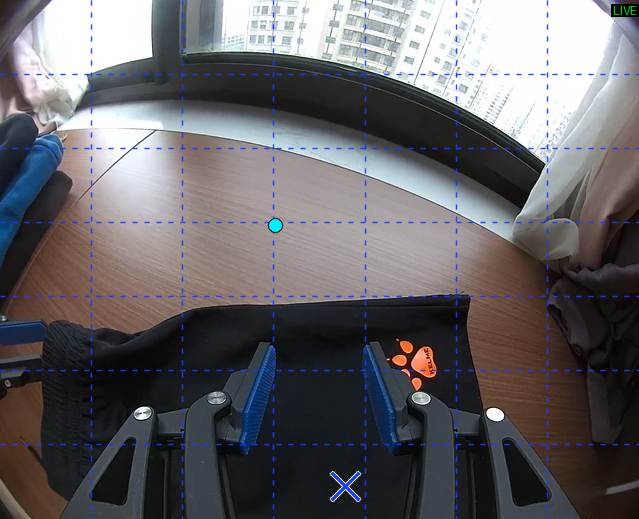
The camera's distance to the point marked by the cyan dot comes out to 23.4 cm.
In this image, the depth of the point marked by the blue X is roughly 11.9 cm.
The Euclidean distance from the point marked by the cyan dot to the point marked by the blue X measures 21.9 cm.
